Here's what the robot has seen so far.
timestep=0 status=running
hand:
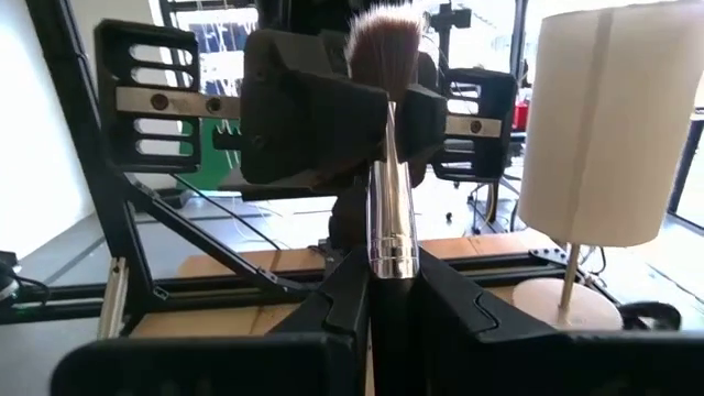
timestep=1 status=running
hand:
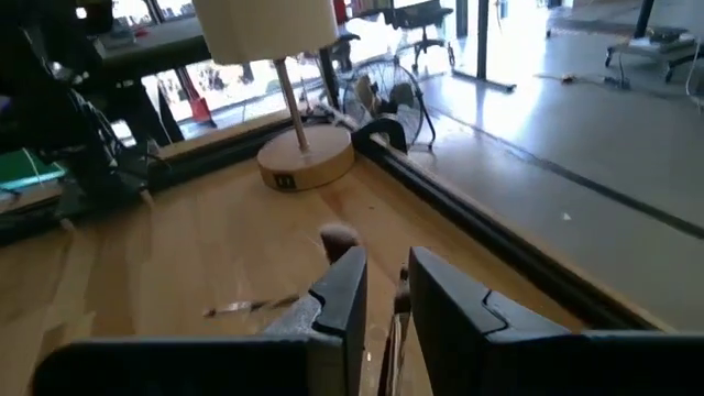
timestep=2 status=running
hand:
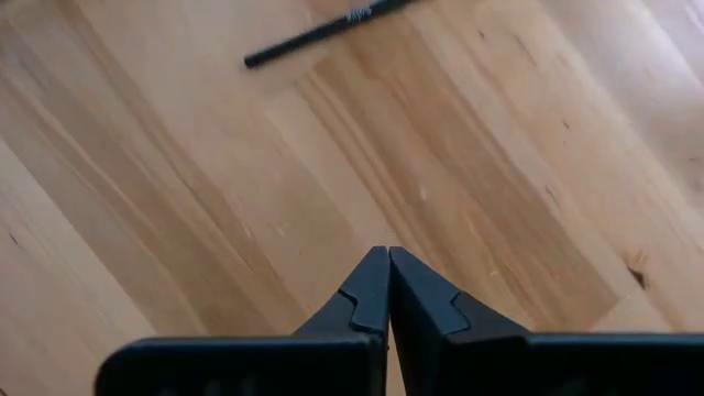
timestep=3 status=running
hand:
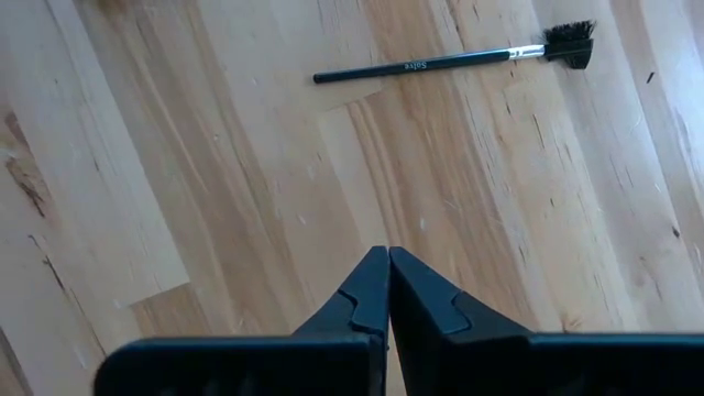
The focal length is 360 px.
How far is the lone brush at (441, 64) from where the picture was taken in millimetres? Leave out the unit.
188
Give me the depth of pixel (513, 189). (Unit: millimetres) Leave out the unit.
197
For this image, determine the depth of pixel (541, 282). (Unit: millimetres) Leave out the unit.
200
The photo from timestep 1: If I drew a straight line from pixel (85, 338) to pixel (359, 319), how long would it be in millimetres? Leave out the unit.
371
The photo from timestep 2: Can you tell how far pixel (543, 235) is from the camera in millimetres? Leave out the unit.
161
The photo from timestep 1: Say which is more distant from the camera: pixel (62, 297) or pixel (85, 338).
pixel (62, 297)
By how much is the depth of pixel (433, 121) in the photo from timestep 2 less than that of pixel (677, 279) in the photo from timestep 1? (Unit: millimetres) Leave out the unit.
1104
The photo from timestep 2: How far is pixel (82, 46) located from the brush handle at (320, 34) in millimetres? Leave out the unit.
98
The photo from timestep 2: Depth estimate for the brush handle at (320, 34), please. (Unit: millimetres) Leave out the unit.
155
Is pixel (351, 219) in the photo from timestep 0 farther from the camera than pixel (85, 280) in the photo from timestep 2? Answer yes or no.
Yes
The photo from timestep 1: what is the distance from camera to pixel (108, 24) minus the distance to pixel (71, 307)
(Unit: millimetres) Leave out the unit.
-68
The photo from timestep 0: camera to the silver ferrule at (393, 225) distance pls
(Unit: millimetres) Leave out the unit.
90
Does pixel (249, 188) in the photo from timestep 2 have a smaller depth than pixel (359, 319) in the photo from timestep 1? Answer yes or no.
No
